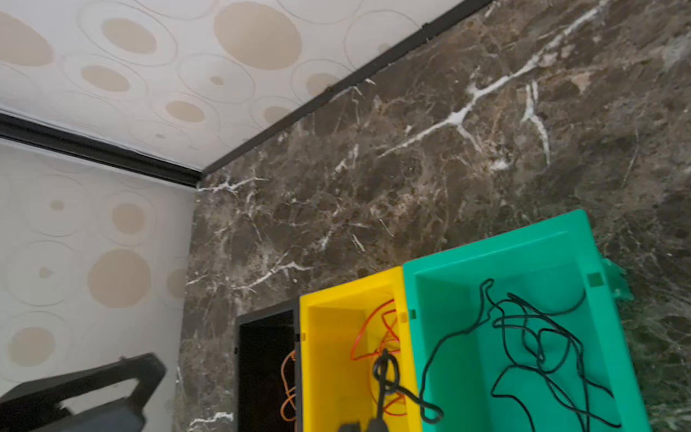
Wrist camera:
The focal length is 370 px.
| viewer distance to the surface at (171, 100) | 597 mm |
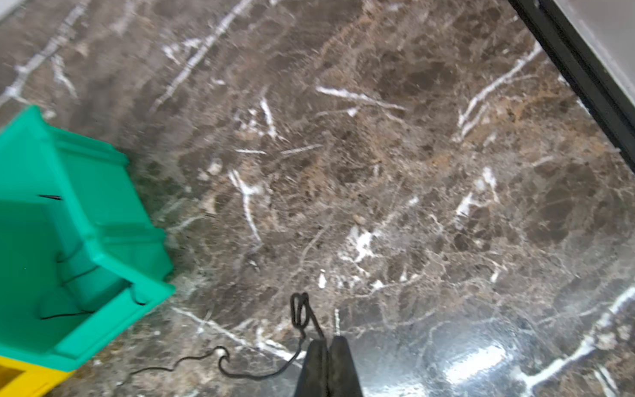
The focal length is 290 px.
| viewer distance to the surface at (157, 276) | 263 mm |
